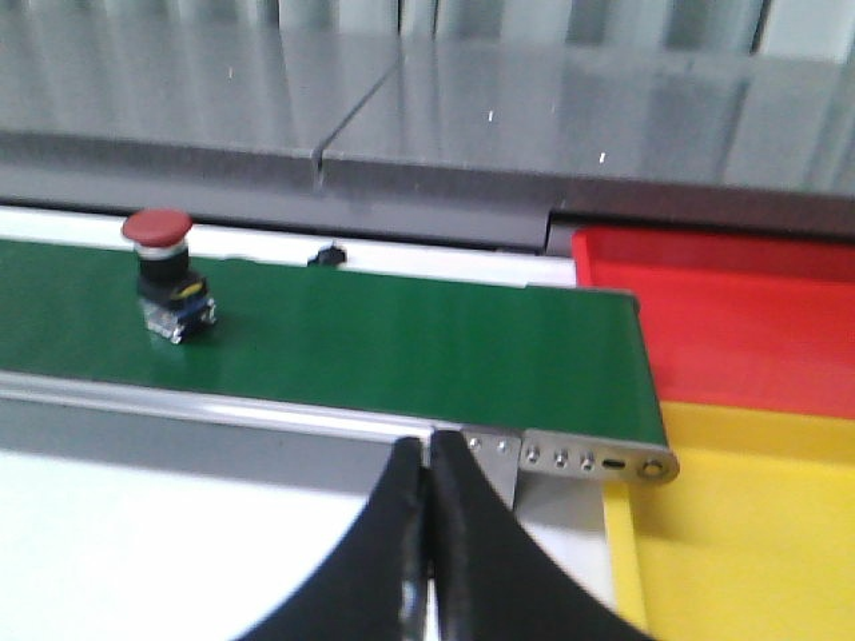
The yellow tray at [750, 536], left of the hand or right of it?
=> right
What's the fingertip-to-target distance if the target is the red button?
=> 12.8 inches
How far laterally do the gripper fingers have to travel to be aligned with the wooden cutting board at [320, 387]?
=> I'd need a view that shows the wooden cutting board, and this one doesn't.
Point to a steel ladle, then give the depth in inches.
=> I can't tell, because I don't see any steel ladle.
